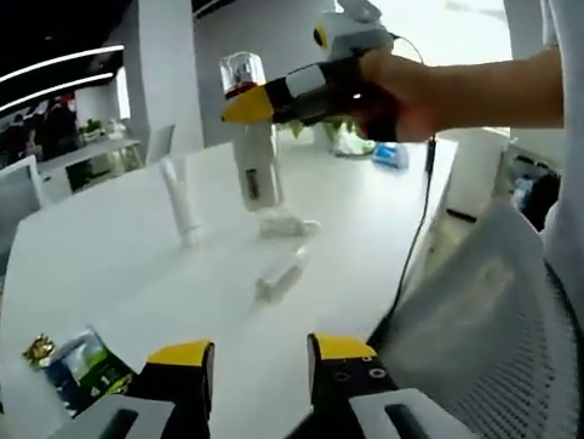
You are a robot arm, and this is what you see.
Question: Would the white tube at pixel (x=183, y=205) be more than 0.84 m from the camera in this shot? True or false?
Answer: False

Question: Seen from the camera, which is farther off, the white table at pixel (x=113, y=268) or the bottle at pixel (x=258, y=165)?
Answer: The white table

